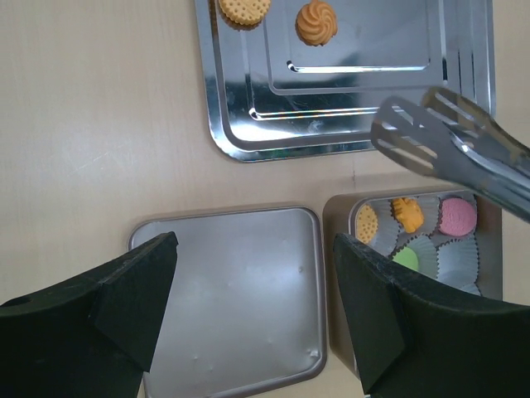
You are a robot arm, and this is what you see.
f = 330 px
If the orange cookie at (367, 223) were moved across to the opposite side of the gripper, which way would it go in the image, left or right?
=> left
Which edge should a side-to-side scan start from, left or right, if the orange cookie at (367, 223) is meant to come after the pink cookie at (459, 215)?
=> right
